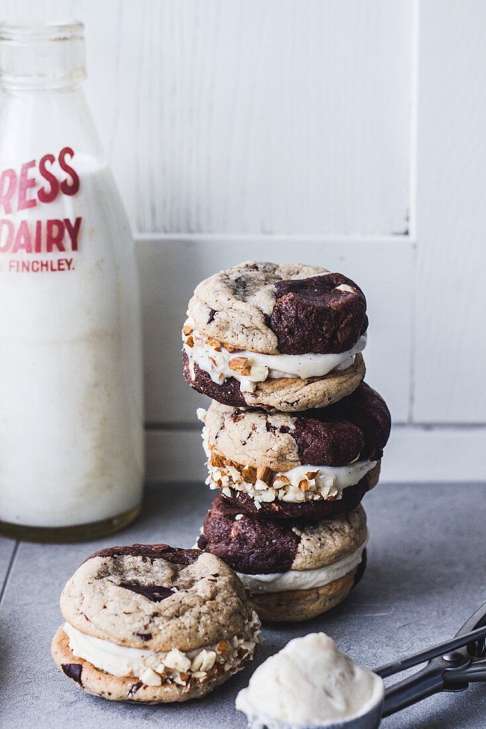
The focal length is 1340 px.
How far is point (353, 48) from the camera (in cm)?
65.5
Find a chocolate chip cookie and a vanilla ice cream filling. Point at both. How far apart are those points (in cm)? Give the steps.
Chocolate chip cookie: at (154, 625), depth ≈ 49.3 cm
Vanilla ice cream filling: at (168, 660), depth ≈ 49.1 cm
Offset across the image ≈ 1.3 cm
Depth offset = 49.3 - 49.1 = 0.2 cm
Total distance = √(offset across the image² + depth offset²) = √(1.3² + 0.2²) = 1.3 cm
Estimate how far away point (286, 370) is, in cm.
51.9
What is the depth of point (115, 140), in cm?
67.1
